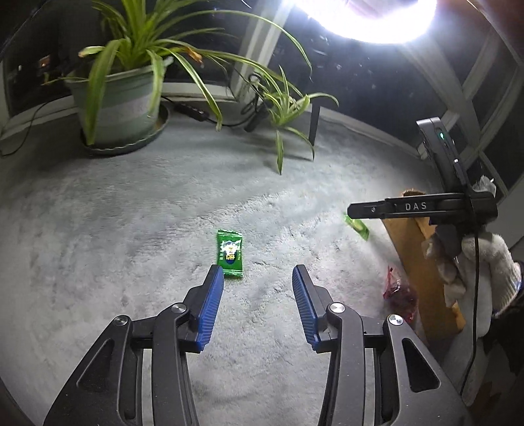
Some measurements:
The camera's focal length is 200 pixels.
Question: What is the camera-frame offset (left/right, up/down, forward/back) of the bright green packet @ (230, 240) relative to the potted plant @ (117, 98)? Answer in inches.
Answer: right 5.1, then down 6.1, then forward 1.7

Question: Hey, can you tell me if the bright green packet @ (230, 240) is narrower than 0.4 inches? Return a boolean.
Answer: false

